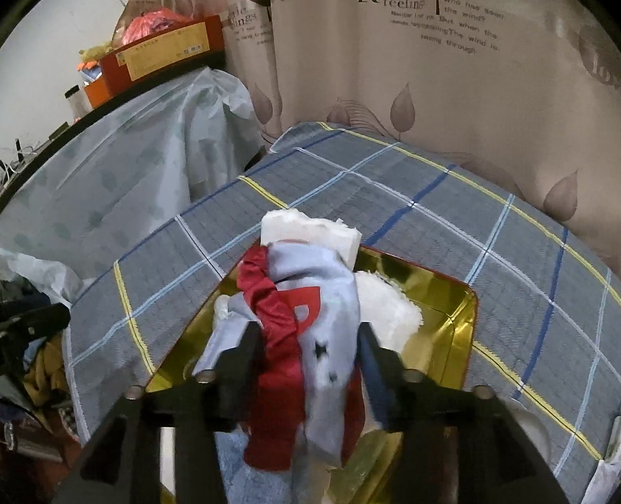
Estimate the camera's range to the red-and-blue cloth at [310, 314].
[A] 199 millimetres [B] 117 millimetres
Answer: [B]
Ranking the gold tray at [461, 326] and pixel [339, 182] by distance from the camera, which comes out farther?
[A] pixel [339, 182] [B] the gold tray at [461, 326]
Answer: [A]
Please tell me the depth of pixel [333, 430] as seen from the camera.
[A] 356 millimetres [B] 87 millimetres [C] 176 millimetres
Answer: [B]
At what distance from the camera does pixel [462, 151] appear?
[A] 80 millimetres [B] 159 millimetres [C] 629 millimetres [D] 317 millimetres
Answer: [D]
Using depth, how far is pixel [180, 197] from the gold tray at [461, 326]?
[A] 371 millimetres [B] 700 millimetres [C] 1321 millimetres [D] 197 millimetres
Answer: [B]
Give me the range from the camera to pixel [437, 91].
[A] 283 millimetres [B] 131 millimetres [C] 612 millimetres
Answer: [A]
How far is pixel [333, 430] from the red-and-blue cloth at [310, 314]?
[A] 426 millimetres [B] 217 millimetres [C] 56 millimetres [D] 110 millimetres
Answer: [C]
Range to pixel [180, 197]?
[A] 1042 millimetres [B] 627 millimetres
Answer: [B]
